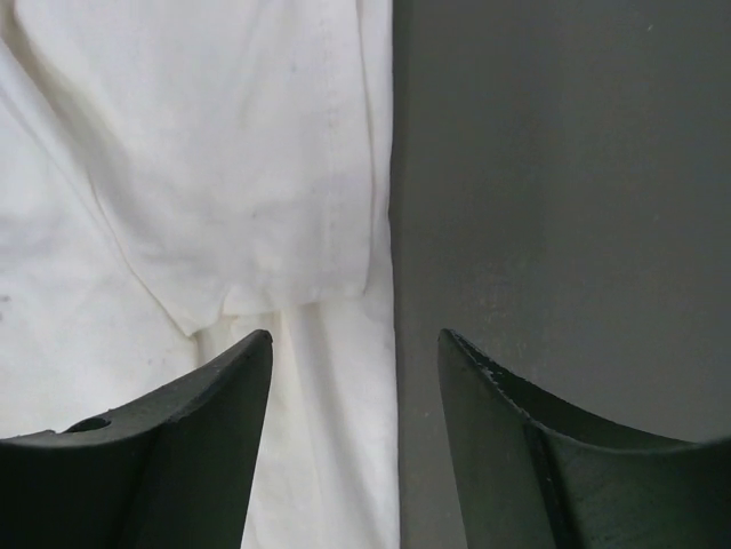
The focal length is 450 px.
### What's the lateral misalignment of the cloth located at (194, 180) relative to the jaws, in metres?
About 0.082m to the left.

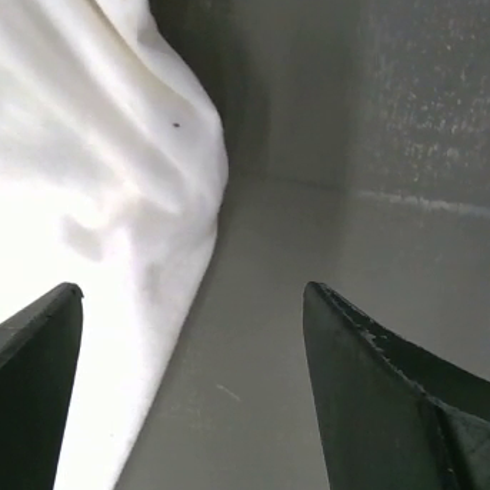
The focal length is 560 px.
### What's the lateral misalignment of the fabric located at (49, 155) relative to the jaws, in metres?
About 0.048m to the left.

